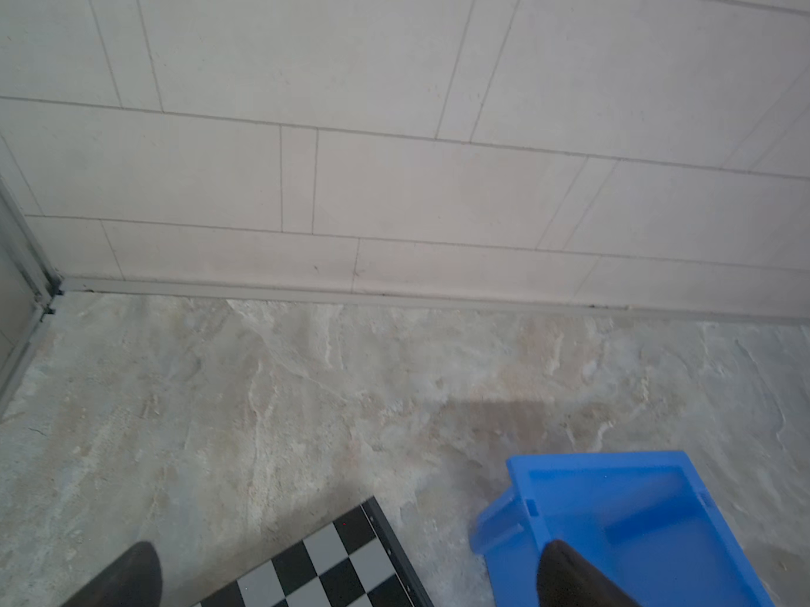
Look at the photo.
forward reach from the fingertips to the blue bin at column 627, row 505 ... 189 mm
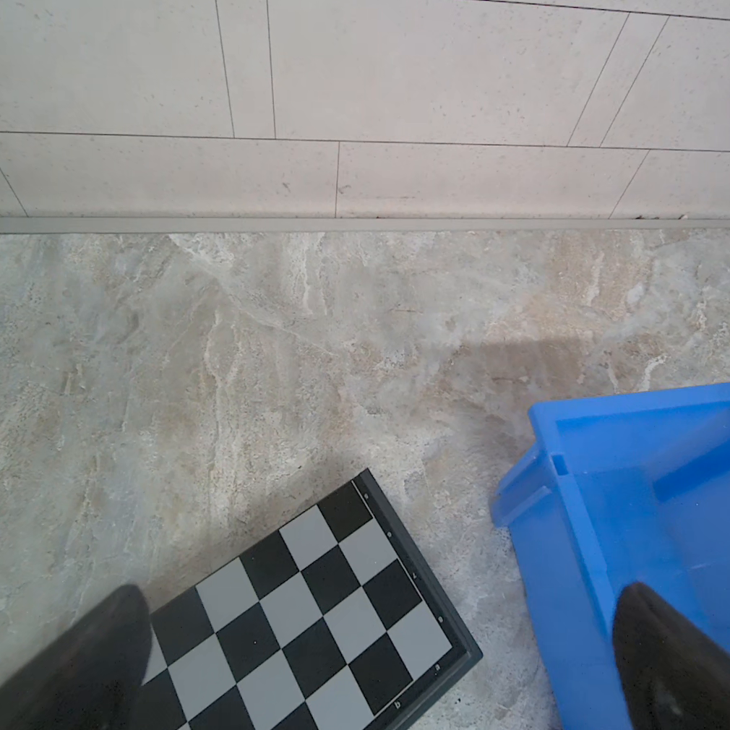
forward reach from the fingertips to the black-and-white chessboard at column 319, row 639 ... 101 mm
